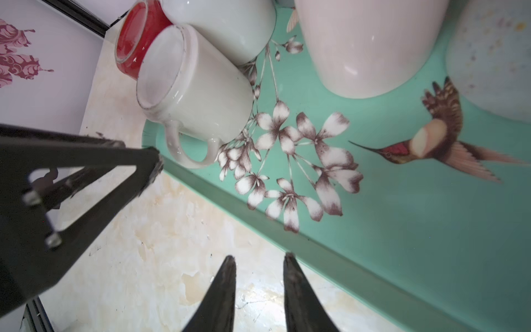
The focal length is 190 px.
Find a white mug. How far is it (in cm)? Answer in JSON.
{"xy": [194, 92], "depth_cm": 15.2}
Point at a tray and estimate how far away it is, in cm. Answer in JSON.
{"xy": [413, 233], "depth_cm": 11.7}
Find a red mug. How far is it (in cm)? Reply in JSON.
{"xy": [146, 21], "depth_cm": 18.0}
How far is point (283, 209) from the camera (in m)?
0.166
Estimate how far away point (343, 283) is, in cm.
12.0
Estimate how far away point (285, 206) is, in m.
0.165
